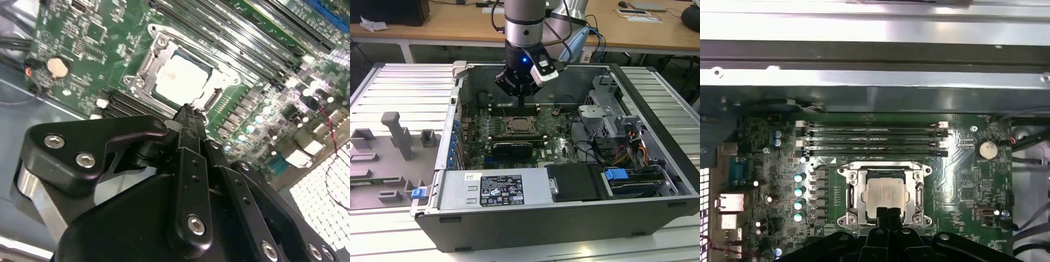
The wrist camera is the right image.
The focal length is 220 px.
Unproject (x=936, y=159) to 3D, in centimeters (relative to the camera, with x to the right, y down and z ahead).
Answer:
(6.9, 2.8, 23.9)

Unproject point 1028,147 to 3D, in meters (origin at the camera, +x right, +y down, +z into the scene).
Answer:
(0.181, 0.016, 0.252)

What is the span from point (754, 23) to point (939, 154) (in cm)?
26.9

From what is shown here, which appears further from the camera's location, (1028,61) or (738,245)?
(738,245)

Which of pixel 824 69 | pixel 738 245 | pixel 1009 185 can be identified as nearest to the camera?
pixel 824 69

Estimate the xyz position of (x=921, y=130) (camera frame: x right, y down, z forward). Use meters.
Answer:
(0.052, -0.003, 0.237)

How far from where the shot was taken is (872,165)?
0.235 metres

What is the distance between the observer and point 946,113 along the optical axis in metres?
0.231

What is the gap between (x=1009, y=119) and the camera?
242 millimetres

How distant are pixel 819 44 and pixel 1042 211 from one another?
30.6 cm

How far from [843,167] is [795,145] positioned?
5.7 centimetres

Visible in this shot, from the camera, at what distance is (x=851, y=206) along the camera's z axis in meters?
0.232

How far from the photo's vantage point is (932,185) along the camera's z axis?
0.238 metres

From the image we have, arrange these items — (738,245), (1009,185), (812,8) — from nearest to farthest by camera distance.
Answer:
(738,245)
(1009,185)
(812,8)

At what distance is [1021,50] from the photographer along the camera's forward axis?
0.300 feet

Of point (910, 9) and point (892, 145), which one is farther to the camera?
point (910, 9)

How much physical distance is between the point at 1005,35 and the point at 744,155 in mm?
344

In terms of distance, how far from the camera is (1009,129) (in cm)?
24.2

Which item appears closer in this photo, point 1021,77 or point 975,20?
point 1021,77

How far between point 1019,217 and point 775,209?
279 millimetres

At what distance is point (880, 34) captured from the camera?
10.63 inches

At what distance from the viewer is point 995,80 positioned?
0.092 m
